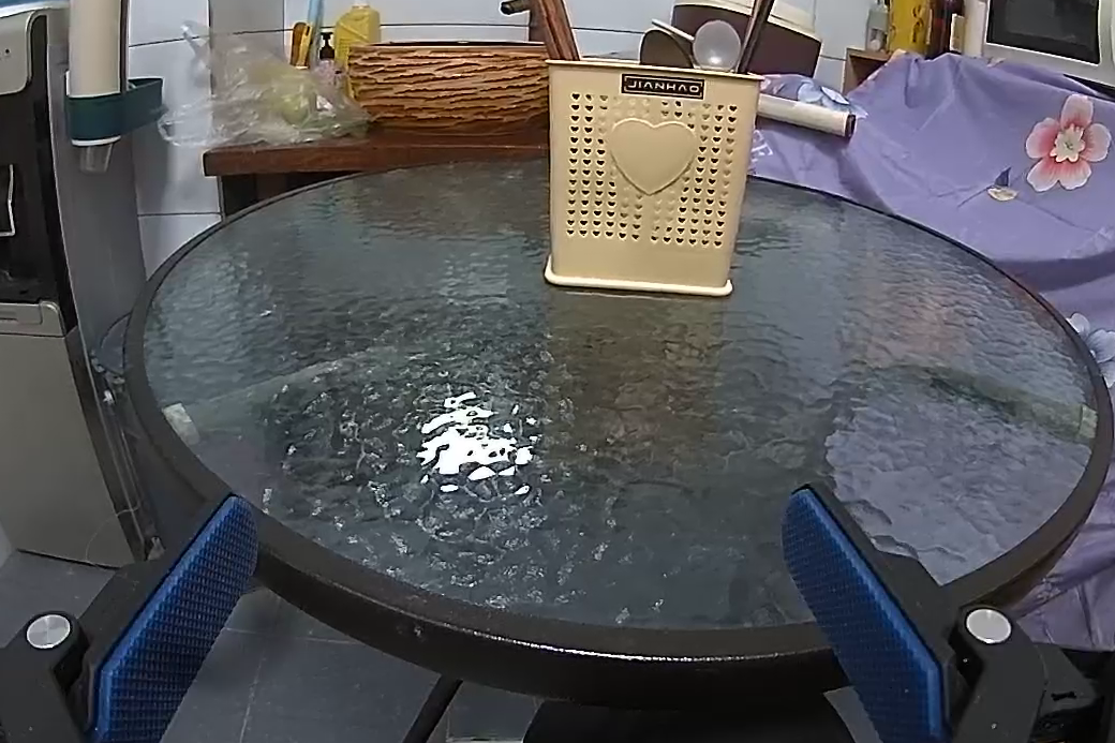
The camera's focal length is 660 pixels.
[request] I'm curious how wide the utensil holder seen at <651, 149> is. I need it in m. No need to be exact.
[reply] 0.13 m
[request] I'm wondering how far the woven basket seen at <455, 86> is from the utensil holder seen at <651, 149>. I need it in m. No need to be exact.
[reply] 0.60 m
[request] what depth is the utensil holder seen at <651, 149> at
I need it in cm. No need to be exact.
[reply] 42 cm
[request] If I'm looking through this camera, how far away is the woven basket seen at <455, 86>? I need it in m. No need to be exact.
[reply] 0.94 m
